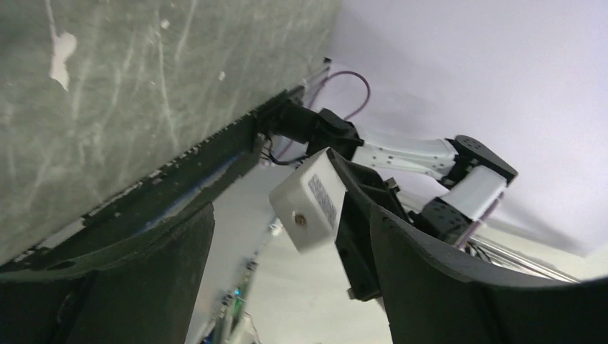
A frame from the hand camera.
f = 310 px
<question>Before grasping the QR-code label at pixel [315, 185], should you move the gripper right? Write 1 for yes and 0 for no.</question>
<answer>1</answer>
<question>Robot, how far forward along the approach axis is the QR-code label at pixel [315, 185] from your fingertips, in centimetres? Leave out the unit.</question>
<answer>1.5</answer>
